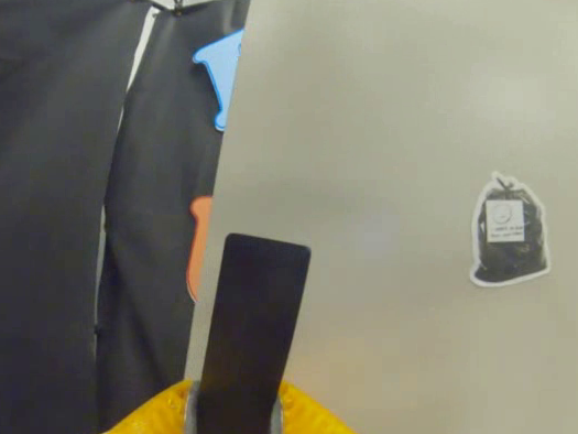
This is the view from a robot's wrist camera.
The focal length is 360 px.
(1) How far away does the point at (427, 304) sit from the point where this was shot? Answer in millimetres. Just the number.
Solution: 148
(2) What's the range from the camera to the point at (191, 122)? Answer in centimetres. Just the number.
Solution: 79.5
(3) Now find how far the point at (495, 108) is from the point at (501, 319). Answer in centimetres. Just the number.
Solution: 11.5
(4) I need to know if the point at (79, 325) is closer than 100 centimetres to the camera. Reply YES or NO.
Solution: YES.
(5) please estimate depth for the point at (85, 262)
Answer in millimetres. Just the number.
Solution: 666
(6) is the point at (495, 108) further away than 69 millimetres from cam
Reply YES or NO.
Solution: YES.
